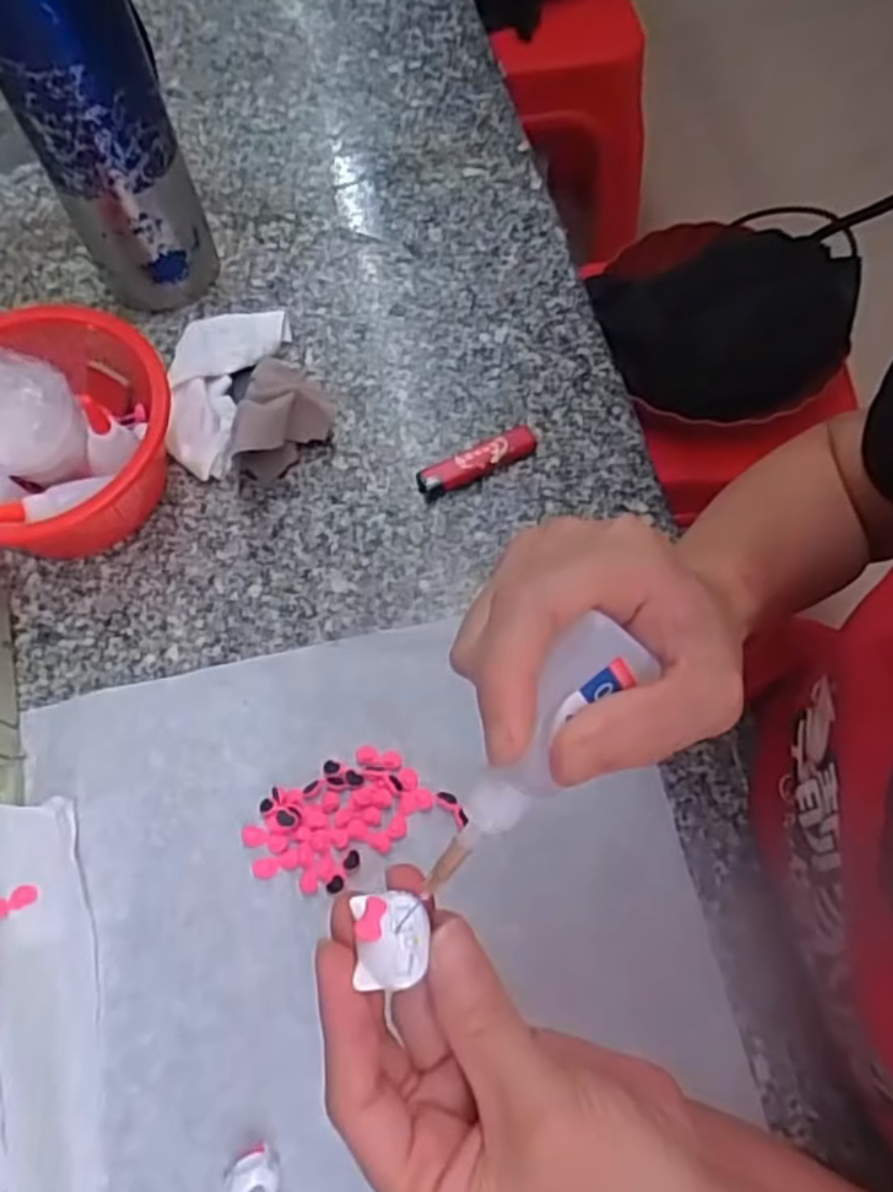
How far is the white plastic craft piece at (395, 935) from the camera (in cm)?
23.6
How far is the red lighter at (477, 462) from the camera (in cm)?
51.8
